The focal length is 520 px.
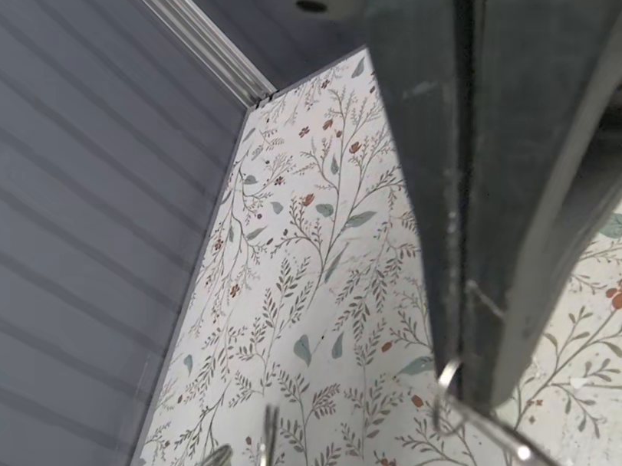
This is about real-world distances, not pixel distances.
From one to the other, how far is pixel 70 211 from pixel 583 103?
1.939ft

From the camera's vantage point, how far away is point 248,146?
2.442 ft

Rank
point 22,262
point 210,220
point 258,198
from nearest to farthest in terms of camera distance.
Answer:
point 22,262 < point 258,198 < point 210,220

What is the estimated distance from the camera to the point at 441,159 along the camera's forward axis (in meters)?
0.097

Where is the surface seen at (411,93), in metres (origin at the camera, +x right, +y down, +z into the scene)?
(0.018, -0.024, 0.097)

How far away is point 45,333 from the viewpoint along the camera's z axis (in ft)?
1.739

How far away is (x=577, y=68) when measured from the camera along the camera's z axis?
7.8cm

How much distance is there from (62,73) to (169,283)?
280 mm

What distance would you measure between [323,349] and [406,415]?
0.101m

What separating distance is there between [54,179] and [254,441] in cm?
35.4

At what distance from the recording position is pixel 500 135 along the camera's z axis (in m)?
0.088

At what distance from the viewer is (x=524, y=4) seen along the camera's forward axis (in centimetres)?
8.0

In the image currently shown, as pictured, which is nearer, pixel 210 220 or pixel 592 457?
pixel 592 457

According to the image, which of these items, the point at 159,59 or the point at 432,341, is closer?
the point at 432,341

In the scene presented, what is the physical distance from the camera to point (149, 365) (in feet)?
2.043

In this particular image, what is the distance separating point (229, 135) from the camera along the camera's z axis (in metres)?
0.812

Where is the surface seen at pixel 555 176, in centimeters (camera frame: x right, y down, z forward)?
(3.8, -0.8, 8.7)
